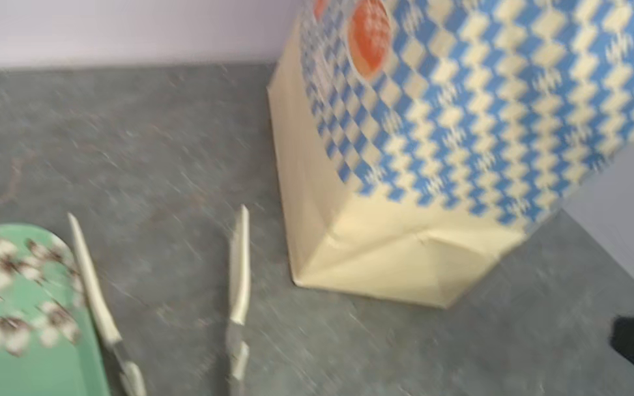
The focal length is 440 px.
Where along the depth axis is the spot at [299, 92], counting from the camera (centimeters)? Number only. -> 41.6
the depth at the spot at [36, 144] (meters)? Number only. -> 0.364
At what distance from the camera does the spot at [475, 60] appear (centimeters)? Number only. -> 27.6
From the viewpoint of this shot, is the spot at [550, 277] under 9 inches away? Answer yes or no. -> no
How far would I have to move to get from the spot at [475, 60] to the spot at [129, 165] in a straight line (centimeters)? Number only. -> 28.5
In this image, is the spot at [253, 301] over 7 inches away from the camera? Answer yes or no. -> yes
